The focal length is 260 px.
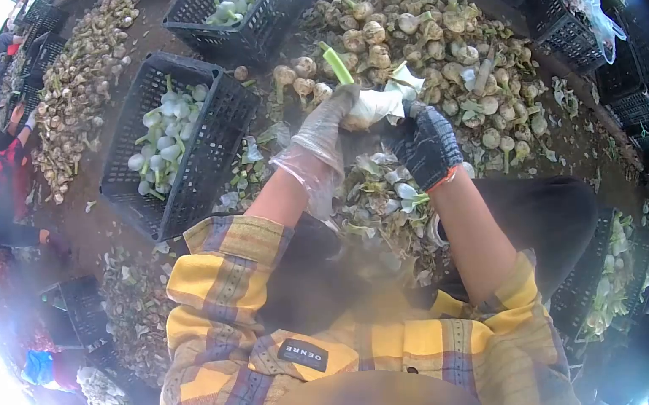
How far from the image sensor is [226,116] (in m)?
0.594

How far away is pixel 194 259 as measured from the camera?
24.7 cm

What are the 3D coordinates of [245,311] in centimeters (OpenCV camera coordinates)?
(-8.2, 11.6, 24.8)

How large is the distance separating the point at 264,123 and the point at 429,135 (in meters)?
0.543

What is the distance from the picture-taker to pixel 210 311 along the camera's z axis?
227 mm

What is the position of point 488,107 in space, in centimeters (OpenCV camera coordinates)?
(46.3, -26.4, 58.8)

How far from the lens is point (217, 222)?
29.2cm

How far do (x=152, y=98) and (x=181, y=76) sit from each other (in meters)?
0.122

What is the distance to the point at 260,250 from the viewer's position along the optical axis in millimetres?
272

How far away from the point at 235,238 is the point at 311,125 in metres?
0.150

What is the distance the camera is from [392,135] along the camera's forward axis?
0.326 meters

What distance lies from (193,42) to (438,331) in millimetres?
888

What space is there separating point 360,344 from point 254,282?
0.133 m

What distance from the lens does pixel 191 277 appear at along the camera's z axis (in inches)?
9.55

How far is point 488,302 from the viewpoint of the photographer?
249mm

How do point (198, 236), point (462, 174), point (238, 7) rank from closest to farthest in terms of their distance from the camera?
point (462, 174), point (198, 236), point (238, 7)

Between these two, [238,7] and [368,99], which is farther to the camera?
[238,7]

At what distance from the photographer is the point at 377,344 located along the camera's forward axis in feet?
0.778

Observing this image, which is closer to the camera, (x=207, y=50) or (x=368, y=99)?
(x=368, y=99)

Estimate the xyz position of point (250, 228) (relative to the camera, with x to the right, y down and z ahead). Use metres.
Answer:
(-0.079, 0.028, 0.271)

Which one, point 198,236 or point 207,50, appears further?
point 207,50

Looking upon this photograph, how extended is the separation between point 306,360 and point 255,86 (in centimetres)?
71.4

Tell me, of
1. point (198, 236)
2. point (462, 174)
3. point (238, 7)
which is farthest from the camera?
point (238, 7)
